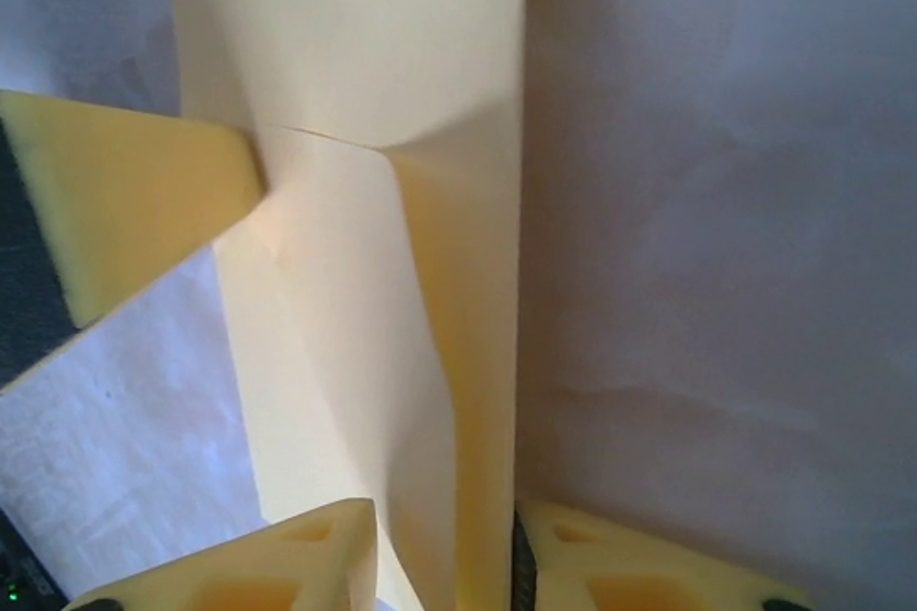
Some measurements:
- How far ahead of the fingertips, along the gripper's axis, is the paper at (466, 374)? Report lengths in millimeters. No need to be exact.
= 9
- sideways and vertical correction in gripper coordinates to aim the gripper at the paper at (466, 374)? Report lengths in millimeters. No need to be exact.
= 3 to the right and 20 up
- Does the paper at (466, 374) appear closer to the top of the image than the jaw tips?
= yes
